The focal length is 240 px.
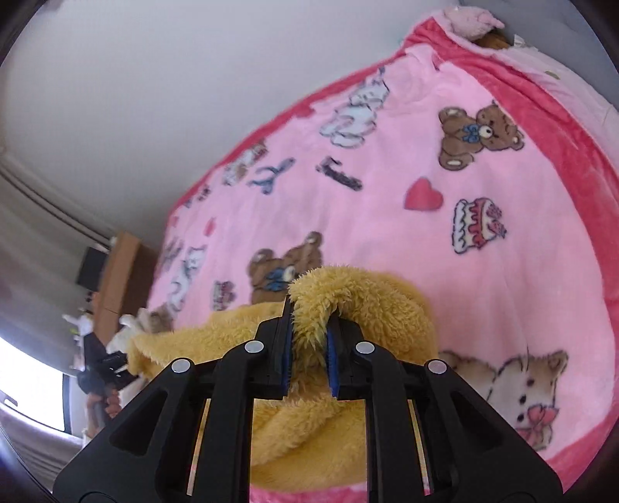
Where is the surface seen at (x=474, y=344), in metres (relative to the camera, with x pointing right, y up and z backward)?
(0.223, -0.133, -0.233)

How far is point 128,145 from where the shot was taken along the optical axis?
1078 mm

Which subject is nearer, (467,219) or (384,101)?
(467,219)

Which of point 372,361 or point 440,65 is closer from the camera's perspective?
point 372,361

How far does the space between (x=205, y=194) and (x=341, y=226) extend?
30.64 inches

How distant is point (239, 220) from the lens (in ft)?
2.362

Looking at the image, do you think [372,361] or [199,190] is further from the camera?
[199,190]

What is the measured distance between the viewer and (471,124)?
366mm

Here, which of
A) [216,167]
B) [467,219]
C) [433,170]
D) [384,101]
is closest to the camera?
[467,219]

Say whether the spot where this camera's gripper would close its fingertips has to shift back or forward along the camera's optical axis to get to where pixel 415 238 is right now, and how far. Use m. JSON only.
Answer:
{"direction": "forward", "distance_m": 0.228}

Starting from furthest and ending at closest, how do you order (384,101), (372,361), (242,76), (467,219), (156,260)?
(156,260) → (242,76) → (384,101) → (467,219) → (372,361)

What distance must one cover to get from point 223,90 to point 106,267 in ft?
4.170

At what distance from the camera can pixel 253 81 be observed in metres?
0.872

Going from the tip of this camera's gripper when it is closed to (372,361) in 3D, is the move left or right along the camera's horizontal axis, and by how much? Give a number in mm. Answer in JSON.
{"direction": "right", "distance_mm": 19}

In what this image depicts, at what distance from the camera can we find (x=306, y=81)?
0.874 m

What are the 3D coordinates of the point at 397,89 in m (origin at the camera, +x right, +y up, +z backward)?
(0.271, 0.454, -0.549)

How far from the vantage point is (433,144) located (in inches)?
15.94

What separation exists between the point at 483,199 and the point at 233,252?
0.624 metres

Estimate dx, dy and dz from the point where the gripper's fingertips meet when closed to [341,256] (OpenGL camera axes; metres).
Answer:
(0.067, 0.013, -0.310)

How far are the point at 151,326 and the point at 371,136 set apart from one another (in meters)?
0.901

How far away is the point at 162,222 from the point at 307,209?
1.714 m

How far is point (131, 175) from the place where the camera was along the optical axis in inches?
50.47

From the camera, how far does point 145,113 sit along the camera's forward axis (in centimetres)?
92.5

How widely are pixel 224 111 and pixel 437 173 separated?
3.402ft

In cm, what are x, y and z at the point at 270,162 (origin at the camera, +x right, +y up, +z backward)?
(-12.0, 27.8, -77.0)

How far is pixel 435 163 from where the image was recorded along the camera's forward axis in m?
0.388

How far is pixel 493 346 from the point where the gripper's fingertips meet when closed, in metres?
0.279
